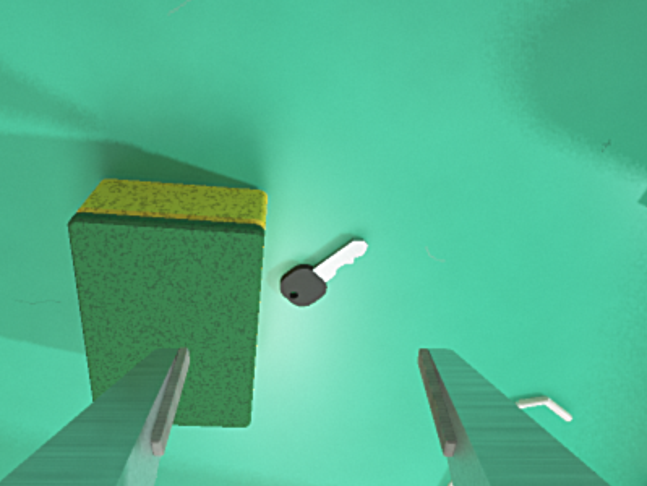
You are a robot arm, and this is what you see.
distance the sponge at pixel (172, 289) and the surface at (461, 342) -> 14.0 centimeters
distance the key at pixel (318, 274) and the surface at (522, 169) -> 9.2 centimeters
distance the surface at (263, 31) and the surface at (185, 148) -> 5.1 centimeters
distance the surface at (111, 358) and the surface at (25, 65) -> 11.0 centimeters
How far is the key at pixel (318, 274) from me, looking through this camera? -> 20.2 centimeters
distance from camera to the surface at (407, 140)? -> 17.4 centimeters
I need to know: is the surface at (25, 65) nearer the camera than the surface at (522, 169) is? -> yes
Is the distance from the camera to the surface at (461, 342) smaller than the distance from the camera to the surface at (263, 31)? -> no
